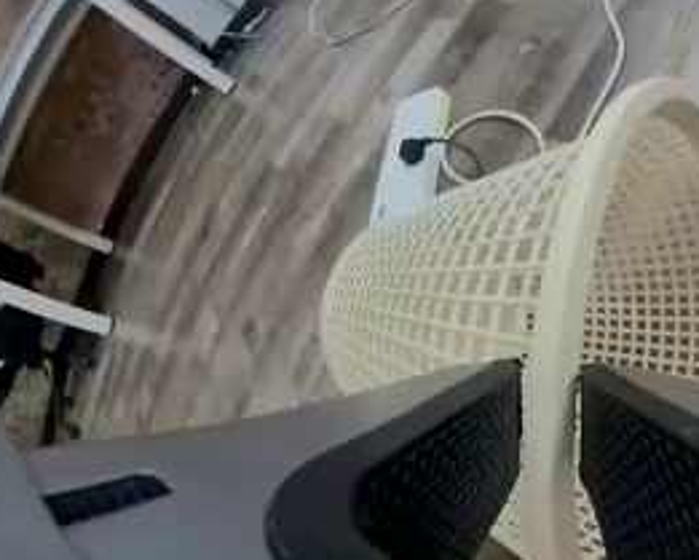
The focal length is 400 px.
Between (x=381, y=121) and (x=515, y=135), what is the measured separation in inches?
11.82

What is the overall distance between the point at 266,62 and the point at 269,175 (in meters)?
0.609

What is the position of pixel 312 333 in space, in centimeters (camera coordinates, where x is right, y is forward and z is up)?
(-5.7, 66.8, -8.0)

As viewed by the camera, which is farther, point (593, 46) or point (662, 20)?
point (593, 46)

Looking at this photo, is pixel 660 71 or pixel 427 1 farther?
pixel 427 1

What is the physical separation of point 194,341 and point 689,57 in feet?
3.674

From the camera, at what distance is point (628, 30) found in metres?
0.327

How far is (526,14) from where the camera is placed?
1.547ft

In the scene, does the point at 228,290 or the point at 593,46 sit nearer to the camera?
the point at 593,46

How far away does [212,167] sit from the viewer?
133.4cm

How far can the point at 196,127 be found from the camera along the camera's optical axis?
1721 millimetres

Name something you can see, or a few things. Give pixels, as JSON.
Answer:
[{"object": "wastebasket", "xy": [486, 253]}]

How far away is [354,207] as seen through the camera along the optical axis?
66.5 centimetres

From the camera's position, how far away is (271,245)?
855 mm

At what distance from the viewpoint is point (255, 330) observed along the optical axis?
81.6 centimetres

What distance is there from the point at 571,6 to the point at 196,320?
103.9 cm

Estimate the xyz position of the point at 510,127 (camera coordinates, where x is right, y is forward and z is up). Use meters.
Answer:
(0.188, 0.447, 0.187)

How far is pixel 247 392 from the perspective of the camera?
31.08 inches
